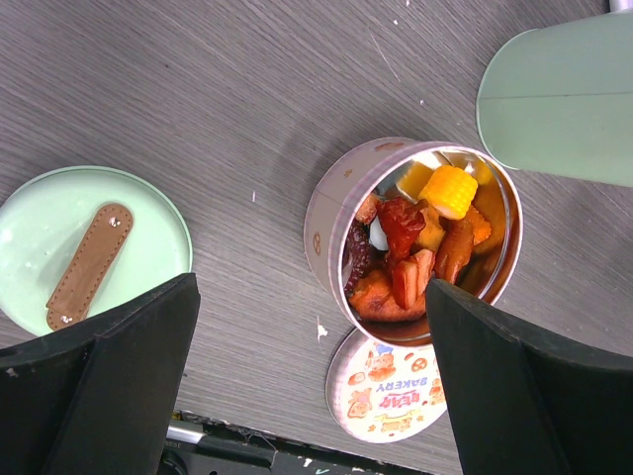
Along the tool's pointing axis, how far past the tip is the food at [449, 192]?
(a) 4.4 inches (b) 2.9 inches (c) 6.6 inches
a
In this picture, the food at [449, 192] is left of the gripper or right?
(a) right (b) left
a
Distance the end effector must still advance to draw even with the round tin at [383, 388] (inches)?
1.1 inches
left or right to line up w/ the round tin at [383, 388]?
(a) left (b) right
b
